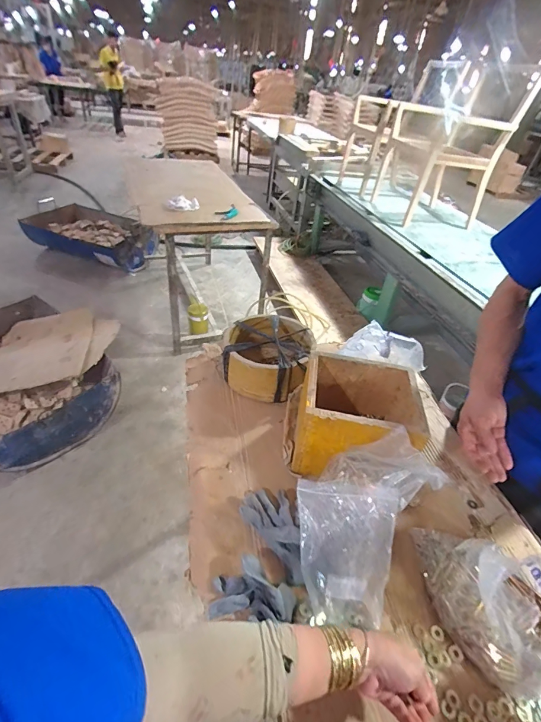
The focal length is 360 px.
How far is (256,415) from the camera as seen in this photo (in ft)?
2.755

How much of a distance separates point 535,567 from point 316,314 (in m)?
2.184

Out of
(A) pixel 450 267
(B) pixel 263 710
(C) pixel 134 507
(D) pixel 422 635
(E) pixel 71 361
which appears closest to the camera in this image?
(B) pixel 263 710

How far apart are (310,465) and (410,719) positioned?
350mm

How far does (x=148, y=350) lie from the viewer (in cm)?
233.5

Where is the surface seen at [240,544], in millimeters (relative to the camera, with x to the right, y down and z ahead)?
(-52, 312, 623)

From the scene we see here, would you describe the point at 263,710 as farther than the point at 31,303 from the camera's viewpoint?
No

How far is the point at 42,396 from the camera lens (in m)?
1.712

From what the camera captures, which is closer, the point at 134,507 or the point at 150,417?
the point at 134,507

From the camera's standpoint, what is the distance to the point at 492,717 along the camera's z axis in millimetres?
474

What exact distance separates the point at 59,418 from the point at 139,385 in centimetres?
56.6

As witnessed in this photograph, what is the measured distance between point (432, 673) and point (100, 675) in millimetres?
492

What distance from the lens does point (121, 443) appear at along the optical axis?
1.816 m

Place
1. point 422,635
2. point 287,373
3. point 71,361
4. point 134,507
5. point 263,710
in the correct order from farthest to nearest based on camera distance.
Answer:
point 71,361
point 134,507
point 287,373
point 422,635
point 263,710

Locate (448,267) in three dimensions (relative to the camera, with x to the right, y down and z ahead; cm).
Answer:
(101.1, -53.4, 207.0)

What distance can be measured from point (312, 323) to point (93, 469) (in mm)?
1601

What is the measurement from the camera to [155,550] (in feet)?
4.559

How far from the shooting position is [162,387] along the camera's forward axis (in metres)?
2.046

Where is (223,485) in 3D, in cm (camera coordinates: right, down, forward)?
(-9.0, 23.8, 69.7)

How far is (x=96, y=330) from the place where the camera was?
1989 millimetres

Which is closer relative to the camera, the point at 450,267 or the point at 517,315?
the point at 517,315

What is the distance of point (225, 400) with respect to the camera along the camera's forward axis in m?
0.861

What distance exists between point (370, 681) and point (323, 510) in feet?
0.655
